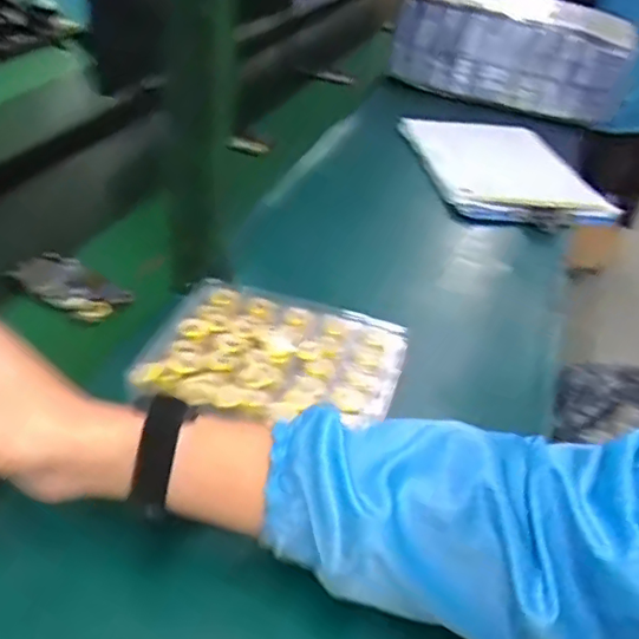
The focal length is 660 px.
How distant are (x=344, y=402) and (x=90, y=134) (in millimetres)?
709

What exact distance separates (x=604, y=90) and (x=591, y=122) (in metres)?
0.06

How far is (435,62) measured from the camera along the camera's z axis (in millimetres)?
1311

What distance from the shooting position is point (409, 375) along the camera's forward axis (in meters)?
0.82

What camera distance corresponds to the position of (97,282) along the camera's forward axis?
65.8 centimetres

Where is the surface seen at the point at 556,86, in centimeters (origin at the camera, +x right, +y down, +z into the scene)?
(41.3, -40.5, 122.3)

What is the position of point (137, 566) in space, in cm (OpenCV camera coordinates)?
(-11.1, 15.1, 39.2)

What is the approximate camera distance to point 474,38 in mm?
1229

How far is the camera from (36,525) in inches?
15.18

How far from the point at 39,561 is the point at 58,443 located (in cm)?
9.3

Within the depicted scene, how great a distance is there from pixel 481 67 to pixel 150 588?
1140 millimetres

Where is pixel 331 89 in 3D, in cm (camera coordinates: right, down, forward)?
(2.0, -44.3, 132.0)

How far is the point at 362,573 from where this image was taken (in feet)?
1.12

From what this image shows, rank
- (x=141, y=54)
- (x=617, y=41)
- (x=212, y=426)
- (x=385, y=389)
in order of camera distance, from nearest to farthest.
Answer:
(x=212, y=426)
(x=385, y=389)
(x=141, y=54)
(x=617, y=41)

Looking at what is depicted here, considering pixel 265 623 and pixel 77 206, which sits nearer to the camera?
pixel 265 623

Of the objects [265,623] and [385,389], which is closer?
[265,623]

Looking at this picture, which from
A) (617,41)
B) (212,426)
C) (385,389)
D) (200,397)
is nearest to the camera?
(212,426)

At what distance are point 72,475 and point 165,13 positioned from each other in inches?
27.17

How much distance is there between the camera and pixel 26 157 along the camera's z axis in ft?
3.31

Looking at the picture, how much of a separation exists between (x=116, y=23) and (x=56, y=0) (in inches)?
55.81

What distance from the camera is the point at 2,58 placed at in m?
1.20

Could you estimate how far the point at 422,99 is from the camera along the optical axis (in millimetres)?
1356

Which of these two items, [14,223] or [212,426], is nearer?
[212,426]
